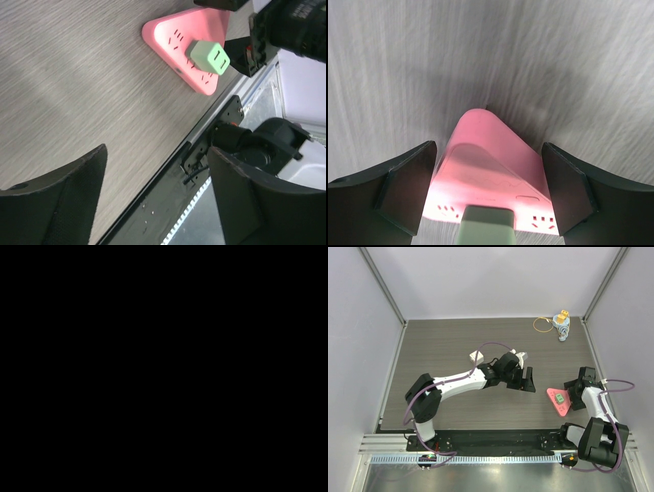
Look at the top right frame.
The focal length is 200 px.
- Are my fingertips within 7 cm of the socket located at (491, 148)? Return JSON.
- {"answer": true}
- Say the depth of the plug located at (483, 224). (in cm) Return JSON.
- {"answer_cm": 14.6}
- How much left-right adjustment before the fingers are lined up with the plug located at (483, 224) (cm)? Return JSON. Use signs: + is right.
- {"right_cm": -0.3}
